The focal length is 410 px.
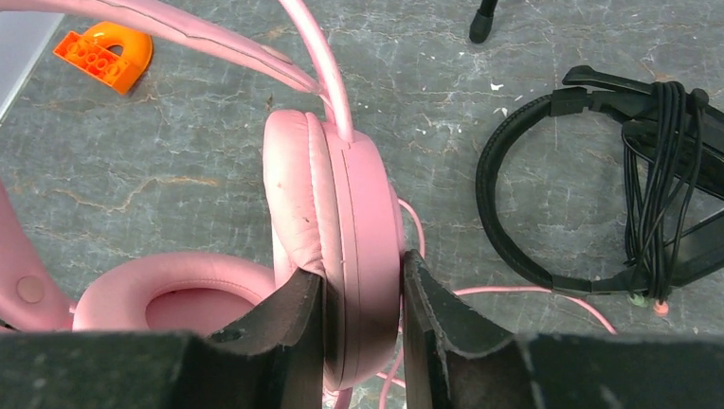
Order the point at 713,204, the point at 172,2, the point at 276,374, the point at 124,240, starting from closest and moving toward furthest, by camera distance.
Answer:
the point at 276,374 → the point at 713,204 → the point at 124,240 → the point at 172,2

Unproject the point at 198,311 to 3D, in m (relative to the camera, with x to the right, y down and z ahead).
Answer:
(-0.071, 0.046, 0.178)

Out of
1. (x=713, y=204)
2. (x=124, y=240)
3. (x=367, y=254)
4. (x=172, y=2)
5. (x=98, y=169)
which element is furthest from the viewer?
(x=172, y=2)

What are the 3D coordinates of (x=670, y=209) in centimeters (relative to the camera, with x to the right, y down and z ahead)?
(21.1, 0.4, 27.3)

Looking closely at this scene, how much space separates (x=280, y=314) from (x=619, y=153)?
34.0 cm

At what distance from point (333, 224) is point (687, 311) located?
314 millimetres

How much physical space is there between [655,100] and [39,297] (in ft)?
1.247

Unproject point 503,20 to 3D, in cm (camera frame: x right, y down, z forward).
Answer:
(13.2, -17.1, 37.8)

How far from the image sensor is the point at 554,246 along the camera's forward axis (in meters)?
0.324

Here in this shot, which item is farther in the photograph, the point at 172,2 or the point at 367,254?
the point at 172,2

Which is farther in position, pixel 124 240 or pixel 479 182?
pixel 124 240

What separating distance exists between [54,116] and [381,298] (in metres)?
0.507

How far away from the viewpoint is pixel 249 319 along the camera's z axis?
0.085 metres

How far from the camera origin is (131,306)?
154mm

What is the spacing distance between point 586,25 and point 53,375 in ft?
1.425

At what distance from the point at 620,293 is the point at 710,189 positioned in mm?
87

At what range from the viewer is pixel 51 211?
435 millimetres

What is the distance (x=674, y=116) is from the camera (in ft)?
0.846

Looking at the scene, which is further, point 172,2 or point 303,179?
point 172,2

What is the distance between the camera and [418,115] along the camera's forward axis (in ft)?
1.226

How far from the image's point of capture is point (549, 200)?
333 millimetres

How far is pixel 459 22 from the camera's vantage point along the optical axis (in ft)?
1.272

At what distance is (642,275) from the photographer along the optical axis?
260mm
